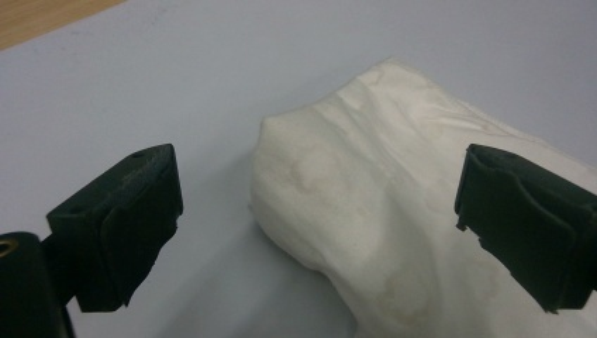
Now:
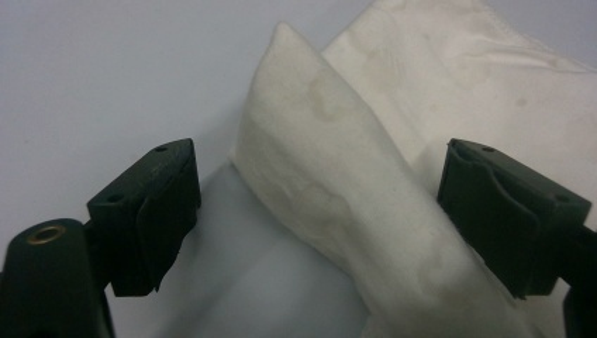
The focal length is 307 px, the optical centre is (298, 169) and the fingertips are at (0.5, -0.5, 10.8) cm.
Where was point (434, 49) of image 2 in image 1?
[402, 112]
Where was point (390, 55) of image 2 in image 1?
[372, 112]
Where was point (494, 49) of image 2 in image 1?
[444, 115]
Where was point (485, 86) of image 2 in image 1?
[440, 140]
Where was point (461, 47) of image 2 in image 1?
[421, 111]
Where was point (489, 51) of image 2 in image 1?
[441, 116]
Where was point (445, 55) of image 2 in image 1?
[410, 116]
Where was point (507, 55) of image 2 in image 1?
[454, 120]
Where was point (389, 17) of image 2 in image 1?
[368, 88]
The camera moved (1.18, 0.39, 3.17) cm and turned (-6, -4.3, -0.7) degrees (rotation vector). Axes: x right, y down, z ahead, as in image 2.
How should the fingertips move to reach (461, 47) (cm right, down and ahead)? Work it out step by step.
Match in image 1: (421, 111)
Lens distortion: small, but the parallax is too slight for a reliable depth
Estimated depth ≈ 11.7 cm
Right of the camera = (x − centre x) × depth / focal length = (461 − 298) × 11.7 / 307 = 6.2 cm
Down from the camera = (y − centre y) × depth / focal length = (47 − 169) × 11.7 / 307 = -4.6 cm
Offset = (right, down, depth) − fingertips = (6.2, -4.6, 11.7) − (0.5, -0.5, 10.8) = (5.7, -4.1, 0.9) cm
Would closing now pinch that exact spot? no
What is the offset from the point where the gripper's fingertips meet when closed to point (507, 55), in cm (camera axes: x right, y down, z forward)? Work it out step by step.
Match in image 1: (454, 120)
Lens distortion: small
Without the rotation = (454, 120) rotated by (6, 4.3, 0.7) degrees = (489, 86)
Shift in y = 86 − 55 = 31 px
Pixels from centre = 86 − 169 = -83 px
Depth = (focal length × move down − pixels from centre × move ahead) / shift = (307 × 0.39 − (-83) × 3.17) / 31 = (119.73 − (-263.11)) / 31 = 382.84 / 31 = 12.3 cm
Right of the camera ≈ 8.5 cm
Down from the camera ≈ -4.7 cm
Offset = (right, down, depth) − fingertips = (8.5, -4.7, 12.3) − (0.5, -0.5, 10.8) = (8.0, -4.2, 1.5) cm
Would closing now pinch that exact spot? no
